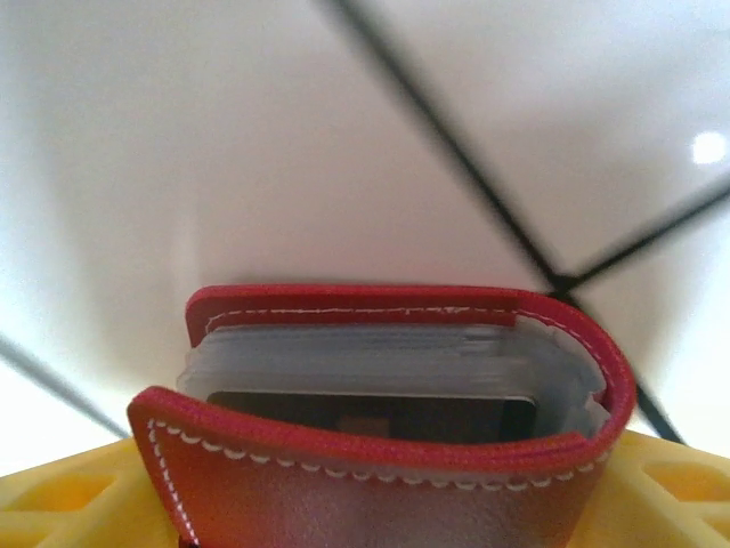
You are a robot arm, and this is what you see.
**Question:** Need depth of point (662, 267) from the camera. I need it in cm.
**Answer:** 8 centimeters.

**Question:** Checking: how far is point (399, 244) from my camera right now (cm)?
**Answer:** 8 centimeters.

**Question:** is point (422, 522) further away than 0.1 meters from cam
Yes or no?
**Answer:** No.

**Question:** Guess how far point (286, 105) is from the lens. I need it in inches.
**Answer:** 3 inches.

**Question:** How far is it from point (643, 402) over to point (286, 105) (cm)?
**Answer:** 9 centimeters.

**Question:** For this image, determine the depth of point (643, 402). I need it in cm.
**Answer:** 9 centimeters.

